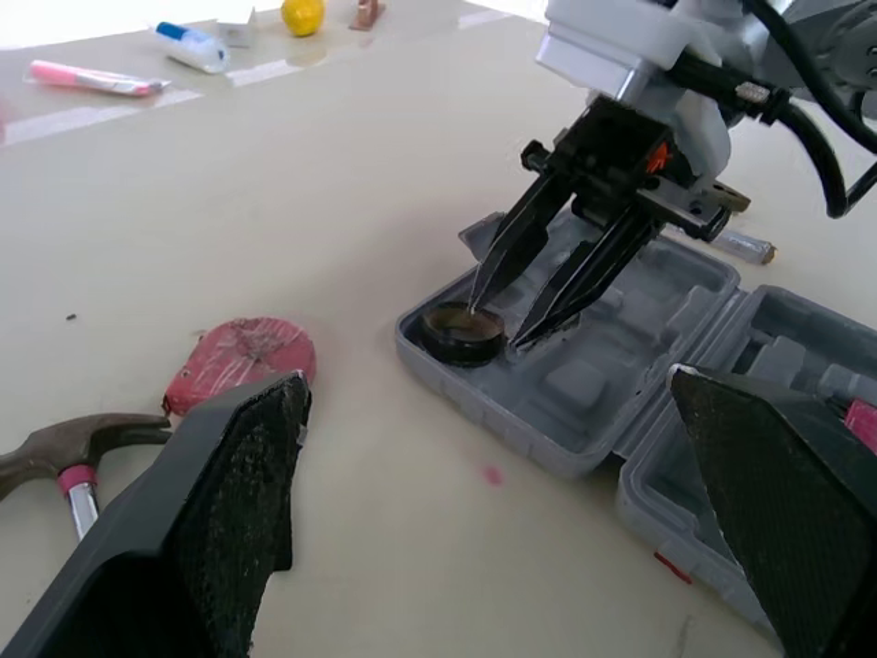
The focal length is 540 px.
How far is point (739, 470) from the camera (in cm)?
8.1
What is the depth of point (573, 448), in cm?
22.8
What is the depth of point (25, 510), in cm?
19.0
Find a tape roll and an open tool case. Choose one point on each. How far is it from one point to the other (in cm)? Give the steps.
Tape roll: at (465, 331), depth ~ 26.2 cm
Open tool case: at (589, 398), depth ~ 24.7 cm
Difference in the image plane ~ 6.4 cm
Depth difference = 26.2 - 24.7 = 1.5 cm
Straight-line distance = sqrt(difference in the image plane**2 + depth difference**2) = sqrt(6.4**2 + 1.5**2) = 6.6 cm
